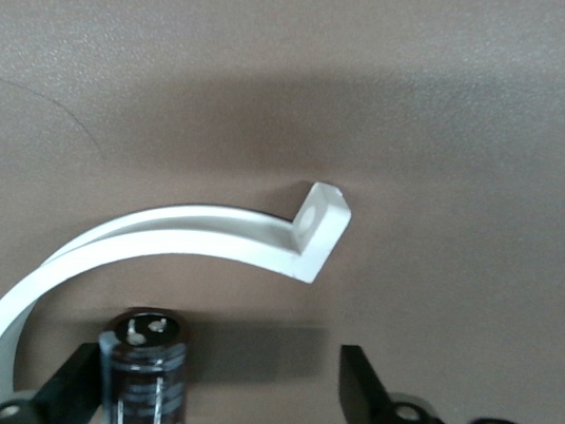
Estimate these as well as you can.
Viewing this photo on a small screen that starts at the top and scrolls down, which of the curved white plastic strip or the capacitor comes into view first?
the curved white plastic strip
To shift a zoomed-in viewing window from the curved white plastic strip over to the capacitor, would the window move left or right?
left
Which side of centre would the capacitor appear on in a copy of this photo wrongly mirrored left-to-right twice, right or left?
left
Suppose the image is a map with north at the top. Is the capacitor north of the curved white plastic strip?
no
